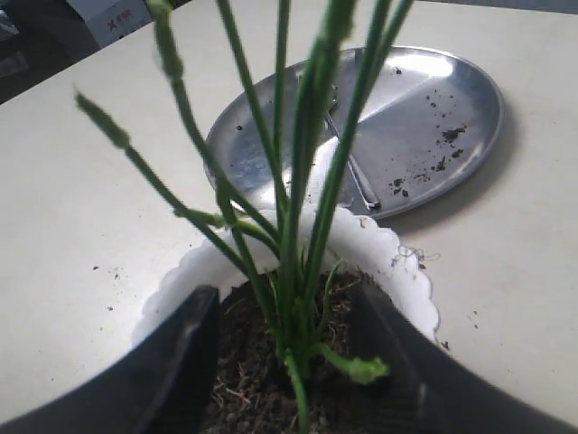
the depth at the spot at (151, 231)? -> 37 cm
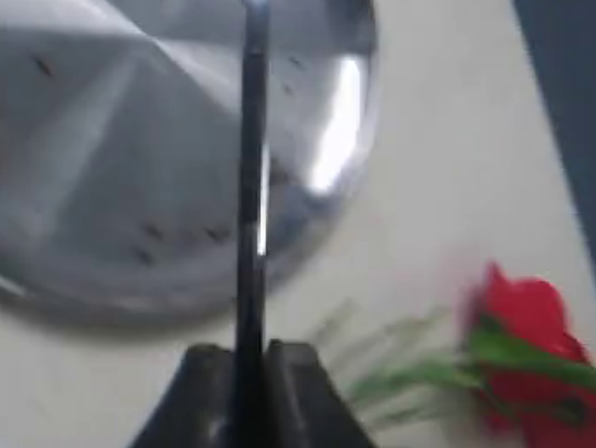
the depth at the spot at (570, 346)? -> 47 cm
